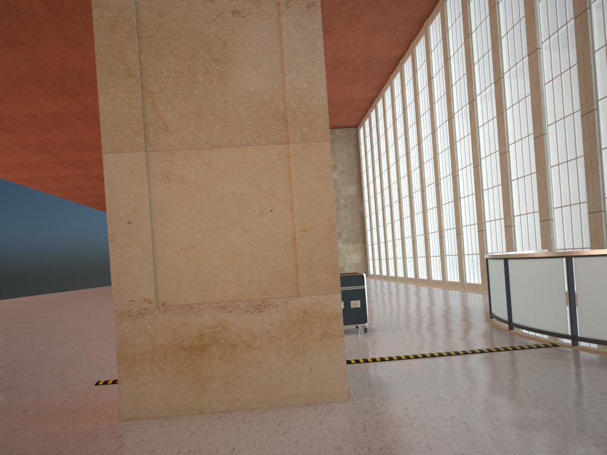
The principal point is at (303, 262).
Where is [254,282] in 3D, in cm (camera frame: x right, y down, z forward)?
(-66, 27, 705)

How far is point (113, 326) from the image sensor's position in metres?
19.8

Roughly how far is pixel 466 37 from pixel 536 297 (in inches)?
875

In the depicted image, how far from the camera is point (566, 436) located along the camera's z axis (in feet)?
17.0

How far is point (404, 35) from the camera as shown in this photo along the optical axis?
36.9m

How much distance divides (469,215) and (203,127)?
83.4 ft

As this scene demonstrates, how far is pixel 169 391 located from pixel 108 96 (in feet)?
13.0

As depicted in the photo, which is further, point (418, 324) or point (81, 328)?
point (81, 328)

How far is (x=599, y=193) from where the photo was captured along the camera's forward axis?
18.1 metres

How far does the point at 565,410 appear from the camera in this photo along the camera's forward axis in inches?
237

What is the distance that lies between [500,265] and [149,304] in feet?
28.8

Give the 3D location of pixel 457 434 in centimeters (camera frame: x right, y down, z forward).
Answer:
(161, 180, 547)

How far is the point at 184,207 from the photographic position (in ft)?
23.0

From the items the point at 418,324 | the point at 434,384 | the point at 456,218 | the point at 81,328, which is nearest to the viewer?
the point at 434,384

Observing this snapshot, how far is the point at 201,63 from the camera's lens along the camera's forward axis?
7.02 meters

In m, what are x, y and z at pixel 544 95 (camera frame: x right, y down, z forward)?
(9.82, -6.78, 21.38)

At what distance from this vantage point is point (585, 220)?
19236mm

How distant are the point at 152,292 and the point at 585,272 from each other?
24.1 feet

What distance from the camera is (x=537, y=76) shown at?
21.5 m

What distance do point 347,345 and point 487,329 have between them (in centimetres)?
351

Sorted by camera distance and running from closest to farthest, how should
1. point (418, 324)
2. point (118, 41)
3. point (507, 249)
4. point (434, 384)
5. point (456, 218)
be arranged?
1. point (118, 41)
2. point (434, 384)
3. point (418, 324)
4. point (507, 249)
5. point (456, 218)

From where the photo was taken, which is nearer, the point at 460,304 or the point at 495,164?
the point at 460,304

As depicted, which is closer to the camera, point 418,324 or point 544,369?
point 544,369
